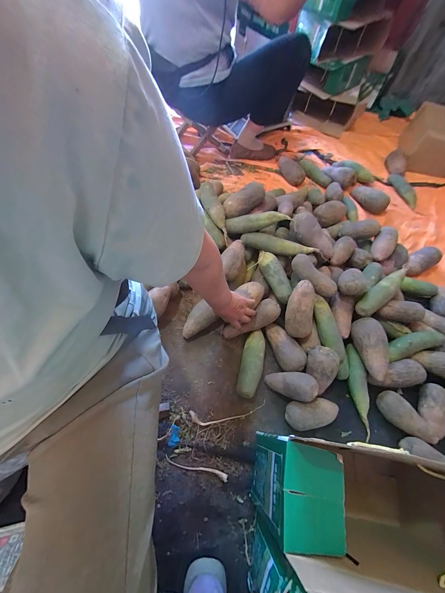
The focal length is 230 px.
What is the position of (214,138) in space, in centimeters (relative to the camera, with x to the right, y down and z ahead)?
(-3.9, -74.5, 109.2)

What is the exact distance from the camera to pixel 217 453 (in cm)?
57.5

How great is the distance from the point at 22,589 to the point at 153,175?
0.327 m

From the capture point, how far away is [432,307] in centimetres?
76.5

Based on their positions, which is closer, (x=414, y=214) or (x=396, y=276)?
(x=396, y=276)

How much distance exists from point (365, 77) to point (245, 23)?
814mm

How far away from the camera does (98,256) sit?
14.0 cm

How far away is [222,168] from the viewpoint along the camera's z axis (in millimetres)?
1087

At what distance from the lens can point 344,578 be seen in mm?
283

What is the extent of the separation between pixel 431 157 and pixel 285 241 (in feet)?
3.084

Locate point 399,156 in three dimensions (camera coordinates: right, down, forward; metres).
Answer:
(0.845, -0.668, 1.105)

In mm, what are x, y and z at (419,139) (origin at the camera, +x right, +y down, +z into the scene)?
(883, -702, 1036)

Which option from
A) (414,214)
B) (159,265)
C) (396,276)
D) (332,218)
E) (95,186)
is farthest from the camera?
(414,214)

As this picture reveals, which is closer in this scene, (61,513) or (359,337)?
(61,513)

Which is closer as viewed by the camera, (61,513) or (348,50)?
(61,513)

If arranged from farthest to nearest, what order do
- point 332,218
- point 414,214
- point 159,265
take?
point 414,214 → point 332,218 → point 159,265

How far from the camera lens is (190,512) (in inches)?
20.46

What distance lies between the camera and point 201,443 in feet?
1.905

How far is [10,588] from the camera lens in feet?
0.619

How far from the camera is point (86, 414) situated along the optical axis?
10.13 inches

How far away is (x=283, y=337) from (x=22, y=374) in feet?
1.982

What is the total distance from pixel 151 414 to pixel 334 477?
0.963ft

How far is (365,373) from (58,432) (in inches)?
27.35
